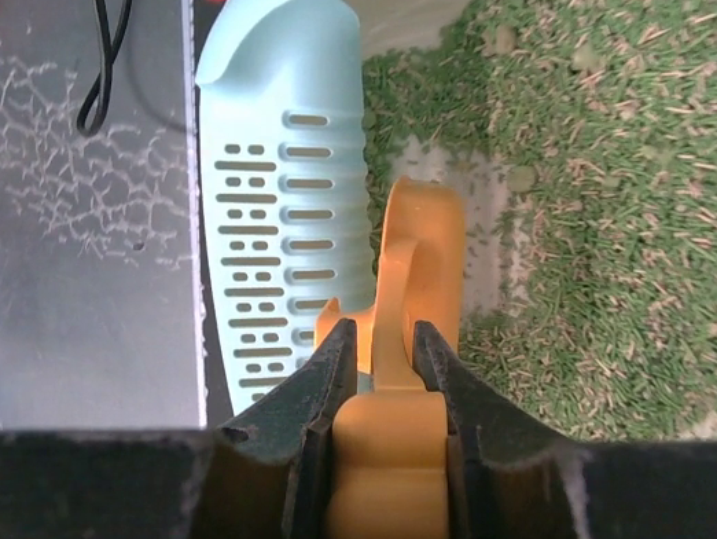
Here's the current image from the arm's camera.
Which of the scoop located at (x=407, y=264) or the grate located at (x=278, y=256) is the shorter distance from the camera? The scoop, by the look of it.
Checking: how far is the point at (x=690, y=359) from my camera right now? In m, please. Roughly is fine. It's roughly 0.23 meters from the lens.
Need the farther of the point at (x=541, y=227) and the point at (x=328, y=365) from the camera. The point at (x=541, y=227), it's more distant.
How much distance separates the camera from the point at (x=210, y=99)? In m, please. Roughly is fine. That's 0.23 meters.
